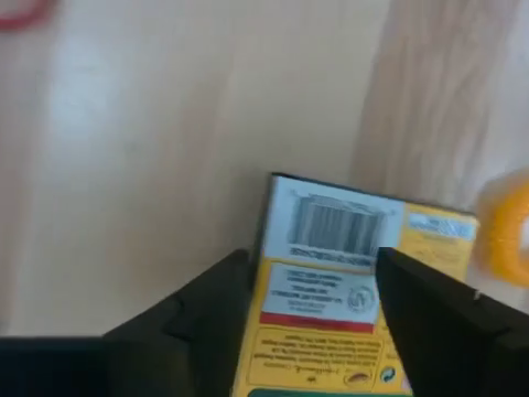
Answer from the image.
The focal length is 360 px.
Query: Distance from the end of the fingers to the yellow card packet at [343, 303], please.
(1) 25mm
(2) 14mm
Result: 2
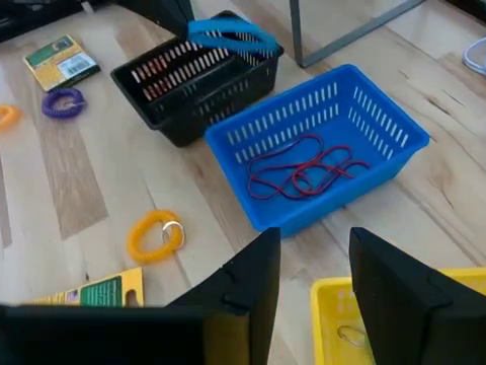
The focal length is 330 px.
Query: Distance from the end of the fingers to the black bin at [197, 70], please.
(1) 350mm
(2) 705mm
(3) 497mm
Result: 1
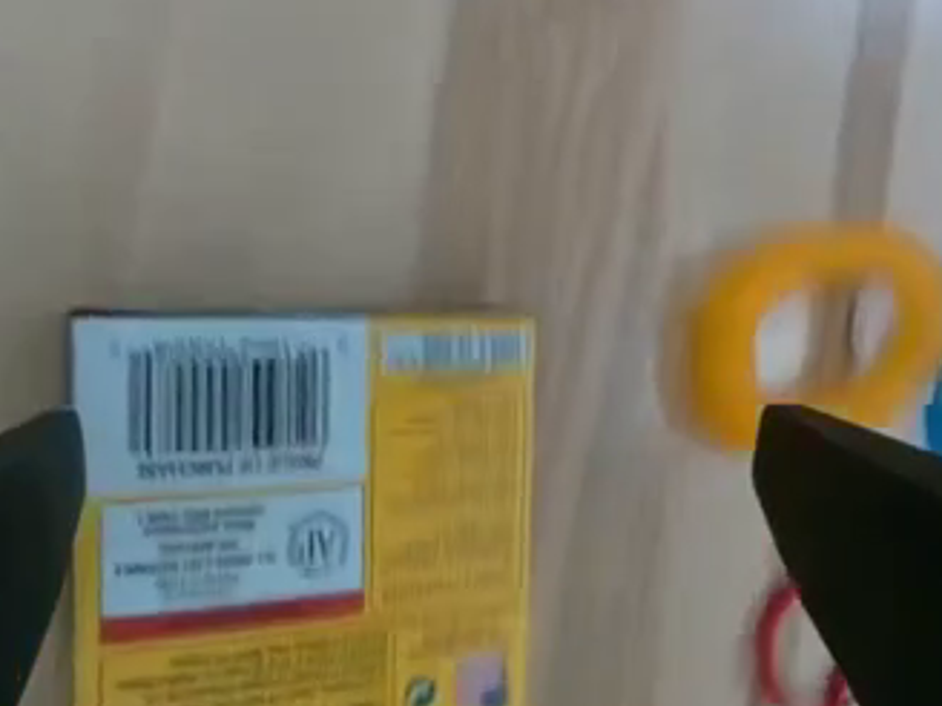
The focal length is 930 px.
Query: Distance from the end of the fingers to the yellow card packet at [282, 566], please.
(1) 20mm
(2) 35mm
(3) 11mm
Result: 2
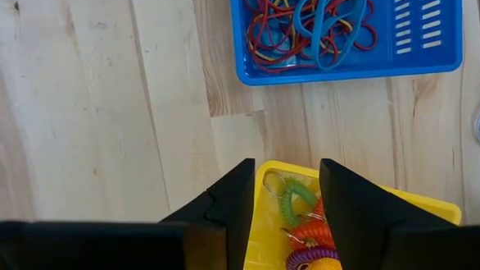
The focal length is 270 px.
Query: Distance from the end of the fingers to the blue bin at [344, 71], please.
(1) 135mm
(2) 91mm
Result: 2
